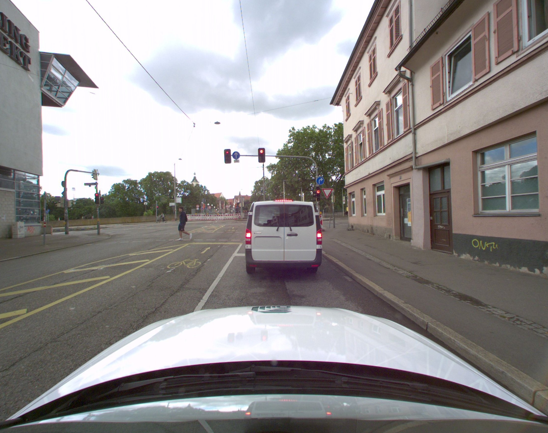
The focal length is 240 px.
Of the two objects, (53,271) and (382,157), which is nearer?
(53,271)

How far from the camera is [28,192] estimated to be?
17735mm

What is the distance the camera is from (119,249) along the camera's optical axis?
10.5 meters

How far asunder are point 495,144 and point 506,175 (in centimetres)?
87

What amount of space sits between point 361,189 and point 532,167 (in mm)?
10752

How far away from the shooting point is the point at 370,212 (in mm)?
14604

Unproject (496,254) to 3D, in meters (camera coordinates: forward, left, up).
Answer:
(6.35, -5.73, -0.96)

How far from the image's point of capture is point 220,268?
6742 mm

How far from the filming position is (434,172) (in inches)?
351

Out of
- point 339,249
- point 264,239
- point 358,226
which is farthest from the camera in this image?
point 358,226

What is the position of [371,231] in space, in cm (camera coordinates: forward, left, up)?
(1451, -579, -90)

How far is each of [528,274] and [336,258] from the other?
4.21 m

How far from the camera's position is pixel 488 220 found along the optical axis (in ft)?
21.5

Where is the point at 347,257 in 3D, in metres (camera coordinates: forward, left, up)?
(7.82, -2.38, -1.30)

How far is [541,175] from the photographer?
5284 millimetres

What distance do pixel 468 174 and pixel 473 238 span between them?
1812 millimetres

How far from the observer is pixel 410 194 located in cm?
1000

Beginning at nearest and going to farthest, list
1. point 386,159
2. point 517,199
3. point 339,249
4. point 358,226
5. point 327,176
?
point 517,199
point 339,249
point 386,159
point 358,226
point 327,176

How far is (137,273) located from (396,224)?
10813mm

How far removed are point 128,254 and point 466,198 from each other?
38.0 ft

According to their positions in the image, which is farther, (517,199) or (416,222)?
(416,222)

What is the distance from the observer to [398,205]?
37.5 ft

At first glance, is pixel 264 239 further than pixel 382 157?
No
